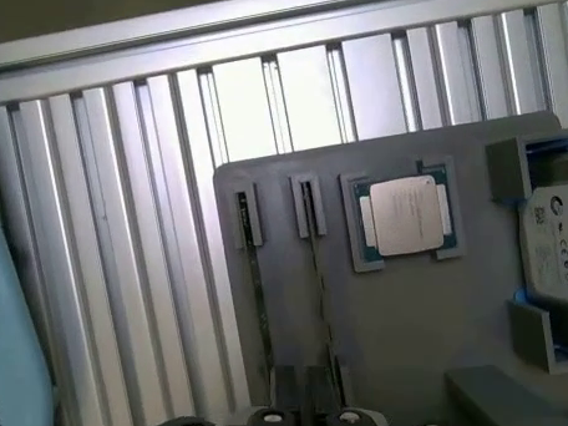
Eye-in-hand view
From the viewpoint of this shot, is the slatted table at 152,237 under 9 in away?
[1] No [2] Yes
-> 1
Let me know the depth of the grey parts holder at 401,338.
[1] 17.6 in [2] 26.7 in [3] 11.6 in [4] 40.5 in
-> 3
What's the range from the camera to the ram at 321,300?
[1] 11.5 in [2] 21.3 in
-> 1
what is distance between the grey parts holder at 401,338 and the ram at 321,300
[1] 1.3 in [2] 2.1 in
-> 2
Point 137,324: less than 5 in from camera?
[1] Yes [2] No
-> 2
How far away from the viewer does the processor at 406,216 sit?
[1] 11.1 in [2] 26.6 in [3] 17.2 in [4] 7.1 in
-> 1
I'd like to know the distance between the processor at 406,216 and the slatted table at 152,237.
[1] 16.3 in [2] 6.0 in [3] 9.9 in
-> 2
